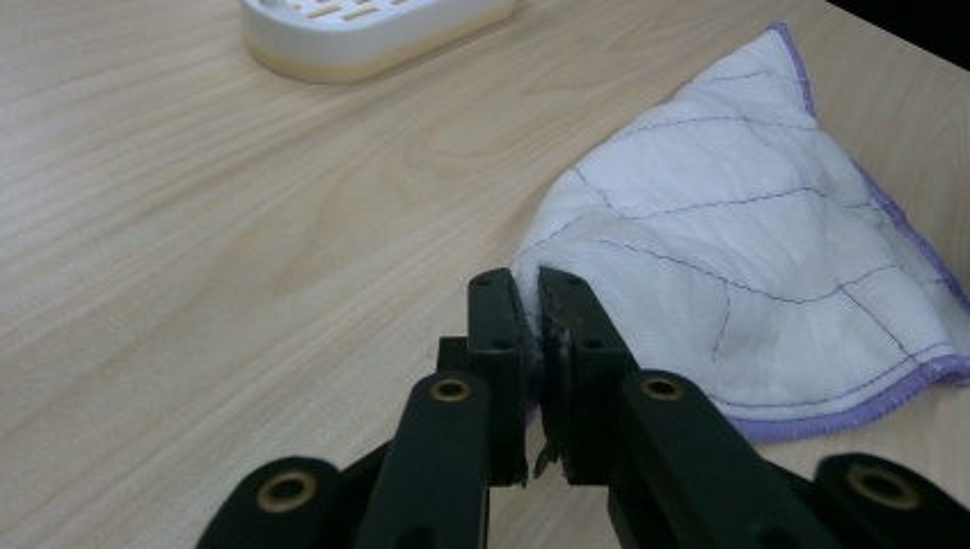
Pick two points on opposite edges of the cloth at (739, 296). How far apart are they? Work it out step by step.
Actual span ≈ 13.8 cm
Endpoints: (626, 129), (830, 430)
Span in the image = √((830 − 626)² + (430 − 129)²) = 364 px
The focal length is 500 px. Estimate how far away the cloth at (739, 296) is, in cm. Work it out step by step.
Depth = focal length × actual span ÷ span in the image = 500 × 13.8 ÷ 364 = 19.0 cm
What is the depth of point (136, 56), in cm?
20.1
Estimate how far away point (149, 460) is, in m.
0.117
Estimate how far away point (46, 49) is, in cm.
19.2
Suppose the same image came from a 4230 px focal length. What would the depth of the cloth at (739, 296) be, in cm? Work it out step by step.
Depth = focal length × actual span ÷ span in the image = 4230 × 13.8 ÷ 364 = 160.4 cm
